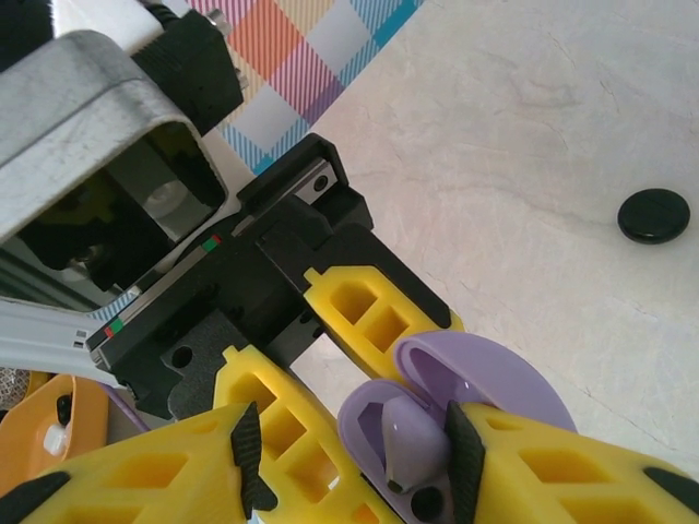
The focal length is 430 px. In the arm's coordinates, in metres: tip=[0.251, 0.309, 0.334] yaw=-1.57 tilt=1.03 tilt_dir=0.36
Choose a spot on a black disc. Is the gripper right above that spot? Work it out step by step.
Black disc: at (653, 215)
Where the gripper would land: (362, 427)
Offset right in the picture ≈ 0.117 m
Offset up in the picture ≈ 0.185 m
Picture right, in the arm's axes = (cos(yaw), sin(yaw)) = (cos(-1.57), sin(-1.57)) = (0.001, -1.000)
Picture up, in the arm's axes = (-sin(yaw), cos(yaw)) = (1.000, 0.001)
Move = offset right × picture right + offset up × picture up = 0.117 × (0.001, -1.000) + 0.185 × (1.000, 0.001) = (0.185, -0.117) m
New position = tip + move = (0.251, 0.309) + (0.185, -0.117) = (0.436, 0.192) m
Length of the move = √(0.185² + (-0.117)²) = 0.219 m
Lined up (within 0.02 m)? 0.219 ≥ 0.02, so no
